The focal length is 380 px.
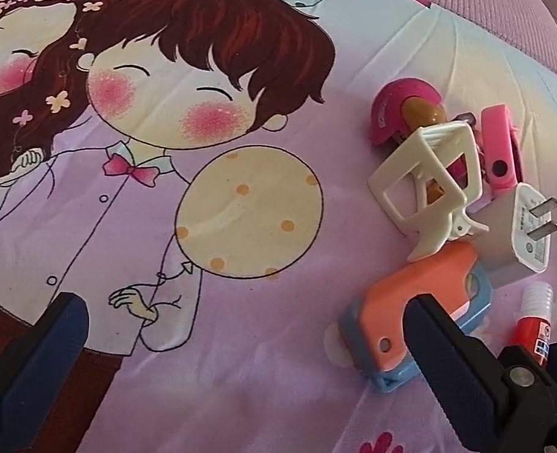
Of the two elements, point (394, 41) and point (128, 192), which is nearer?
point (128, 192)

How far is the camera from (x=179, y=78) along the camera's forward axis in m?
0.18

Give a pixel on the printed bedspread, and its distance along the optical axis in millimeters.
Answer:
(135, 234), 146 millimeters

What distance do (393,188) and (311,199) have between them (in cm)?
4.2

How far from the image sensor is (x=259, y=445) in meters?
0.12

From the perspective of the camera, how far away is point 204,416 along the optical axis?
0.403 feet

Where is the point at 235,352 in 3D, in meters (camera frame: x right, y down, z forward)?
(-0.015, 0.048, 0.136)

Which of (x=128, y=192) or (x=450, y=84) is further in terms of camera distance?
(x=450, y=84)

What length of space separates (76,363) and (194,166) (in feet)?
0.32

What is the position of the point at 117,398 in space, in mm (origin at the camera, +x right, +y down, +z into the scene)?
(-57, 64, 118)

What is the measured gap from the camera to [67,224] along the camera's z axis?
0.14 metres

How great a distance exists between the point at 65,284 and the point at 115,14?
0.536 feet

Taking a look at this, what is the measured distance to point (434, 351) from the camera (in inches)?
3.72

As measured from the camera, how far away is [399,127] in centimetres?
16.5

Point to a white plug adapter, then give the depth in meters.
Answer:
(518,237), 0.139 meters

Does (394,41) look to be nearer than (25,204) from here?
No

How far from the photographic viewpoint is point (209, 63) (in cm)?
18.4

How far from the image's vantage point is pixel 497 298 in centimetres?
16.9

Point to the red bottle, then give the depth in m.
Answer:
[533,329], 0.151 m

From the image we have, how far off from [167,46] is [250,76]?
0.05m
